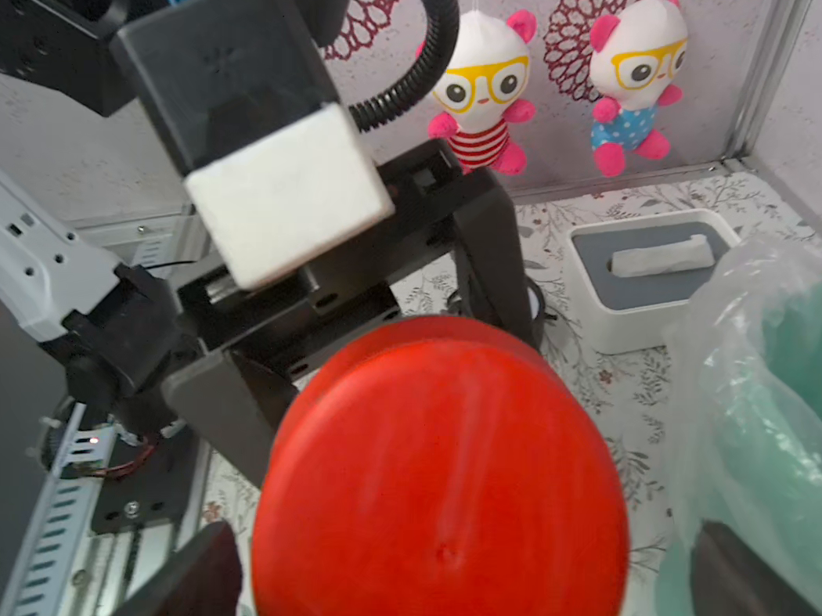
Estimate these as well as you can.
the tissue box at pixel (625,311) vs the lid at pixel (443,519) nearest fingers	The lid
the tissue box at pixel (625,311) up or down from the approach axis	Down
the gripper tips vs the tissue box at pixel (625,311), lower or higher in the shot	Lower
